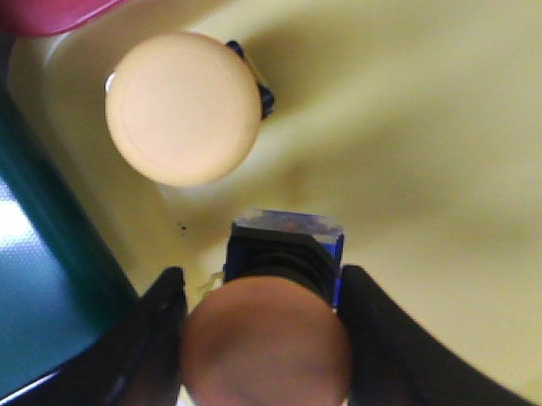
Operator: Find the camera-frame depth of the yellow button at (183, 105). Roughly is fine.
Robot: Somewhere near 12 cm.
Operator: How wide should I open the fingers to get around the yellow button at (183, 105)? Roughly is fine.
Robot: Probably around 4 cm.
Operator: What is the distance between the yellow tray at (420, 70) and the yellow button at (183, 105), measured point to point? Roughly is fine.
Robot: Just about 11 cm.
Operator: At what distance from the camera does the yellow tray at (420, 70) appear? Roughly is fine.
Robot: The depth is 20 cm.
